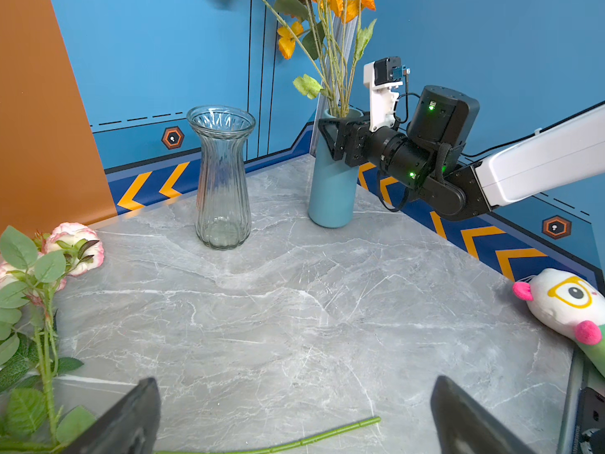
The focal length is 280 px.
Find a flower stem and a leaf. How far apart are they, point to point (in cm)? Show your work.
Flower stem: pixel (300, 443), depth: about 31.8 cm
Leaf: pixel (18, 247), depth: about 35.3 cm
Difference in the image plane: about 41.3 cm
Depth difference = 35.3 - 31.8 = 3.5 cm
Distance = sqrt(difference in the image plane^2 + depth difference^2) = sqrt(41.3^2 + 3.5^2) = 41.4 cm
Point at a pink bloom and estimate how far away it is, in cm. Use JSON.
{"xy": [71, 232], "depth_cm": 42.1}
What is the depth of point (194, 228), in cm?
54.9
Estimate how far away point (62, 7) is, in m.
0.372
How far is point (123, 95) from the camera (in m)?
0.472
